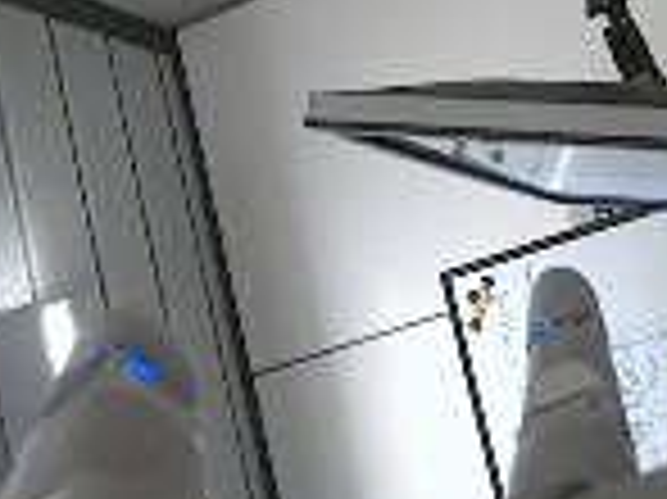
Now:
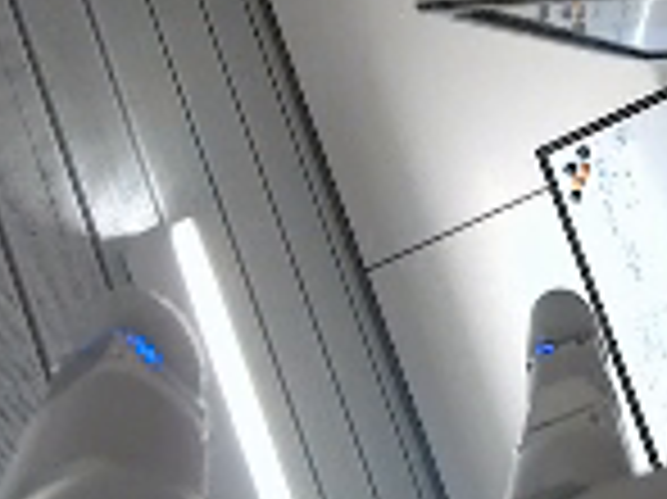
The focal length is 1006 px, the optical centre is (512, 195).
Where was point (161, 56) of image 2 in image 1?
[63, 130]
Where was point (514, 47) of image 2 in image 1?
[422, 173]
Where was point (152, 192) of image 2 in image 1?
[29, 269]
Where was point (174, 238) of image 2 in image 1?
[46, 319]
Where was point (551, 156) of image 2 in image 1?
[455, 281]
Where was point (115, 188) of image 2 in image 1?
out of view
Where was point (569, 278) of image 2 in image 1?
[461, 410]
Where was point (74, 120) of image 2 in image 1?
out of view
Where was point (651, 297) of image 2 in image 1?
hidden
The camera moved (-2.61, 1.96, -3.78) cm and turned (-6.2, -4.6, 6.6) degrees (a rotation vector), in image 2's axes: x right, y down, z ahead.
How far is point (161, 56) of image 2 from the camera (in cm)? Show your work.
Match in image 1: (63, 130)
Lens distortion: small, but non-square pixels can throw off triangulation
Depth by eye: about 229.0 cm
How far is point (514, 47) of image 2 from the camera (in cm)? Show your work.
Match in image 1: (422, 173)
Lens distortion: small, but non-square pixels can throw off triangulation
Depth by eye: about 254.1 cm
